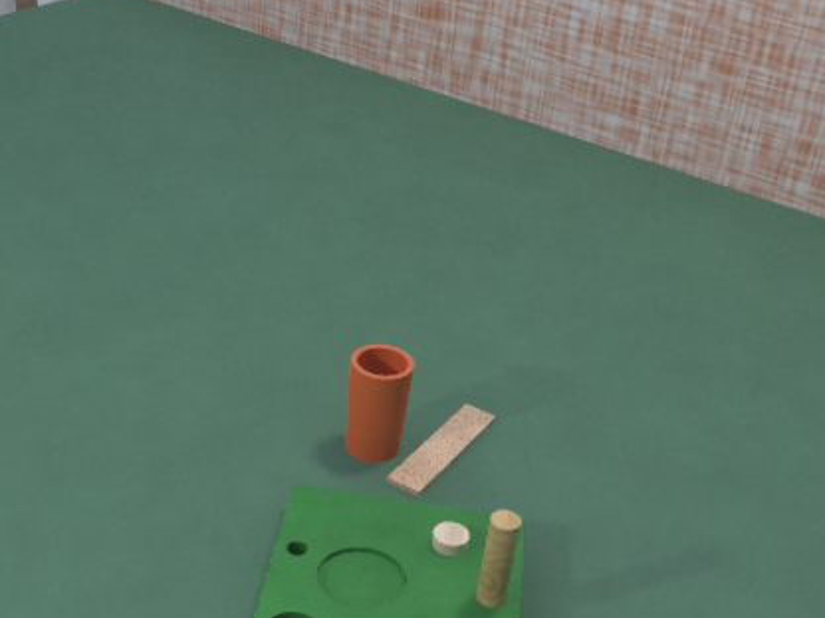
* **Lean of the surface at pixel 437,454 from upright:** 89 degrees
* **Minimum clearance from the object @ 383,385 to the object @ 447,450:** 0.8 centimetres
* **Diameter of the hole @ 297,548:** 1.1 centimetres
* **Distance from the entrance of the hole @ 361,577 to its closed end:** 0.3 centimetres
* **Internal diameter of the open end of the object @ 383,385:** 2.9 centimetres
